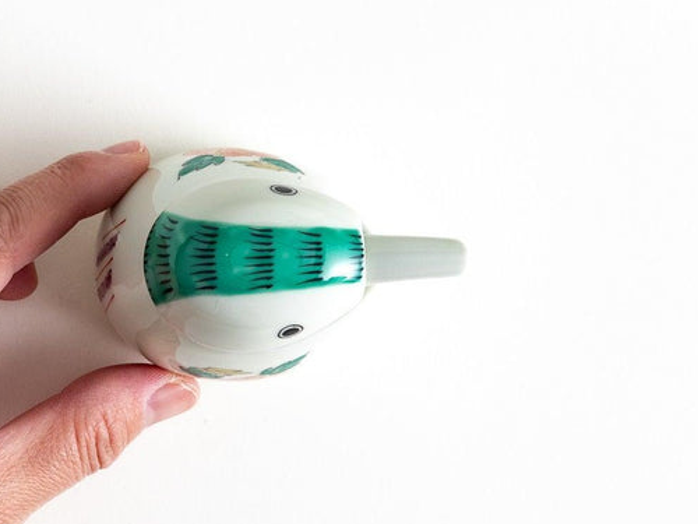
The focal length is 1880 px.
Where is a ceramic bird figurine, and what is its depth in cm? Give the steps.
Position in the image: (242, 264)
Opposite edges: (97, 267), (462, 259)
Size in pixels = sqrt((462 - 97)**2 + (267 - 259)**2) = 365 px
Physical size ~ 8.8 cm
Depth = focal length * physical size / size in pixels = 1880 * 8.8 / 365 = 45.3 cm
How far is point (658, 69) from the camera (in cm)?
51.9
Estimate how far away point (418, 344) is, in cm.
51.5
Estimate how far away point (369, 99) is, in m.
0.514
